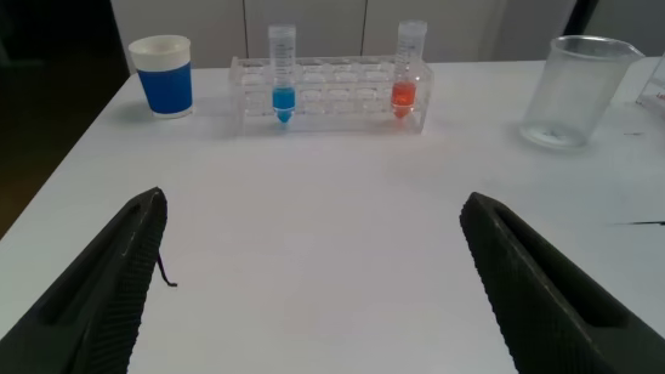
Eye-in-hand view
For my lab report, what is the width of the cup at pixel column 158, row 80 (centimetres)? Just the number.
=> 6.3
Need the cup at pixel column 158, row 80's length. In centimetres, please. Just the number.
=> 10.7
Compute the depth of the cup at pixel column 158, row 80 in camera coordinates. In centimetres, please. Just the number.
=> 49.9
